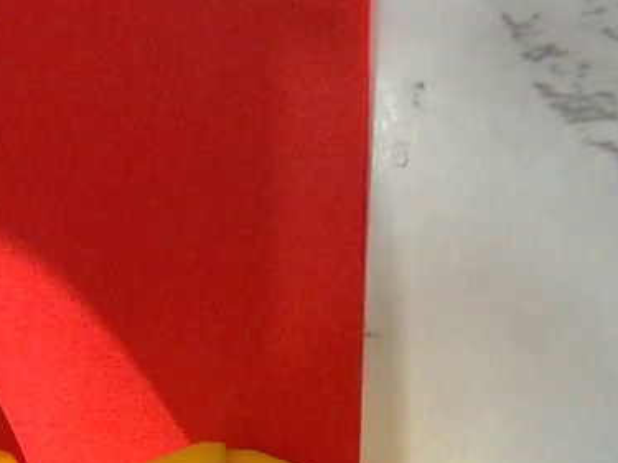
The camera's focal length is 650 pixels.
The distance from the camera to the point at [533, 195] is 6.5 centimetres.
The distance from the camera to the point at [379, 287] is 7.5 centimetres.
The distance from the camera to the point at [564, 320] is 6.5 centimetres.
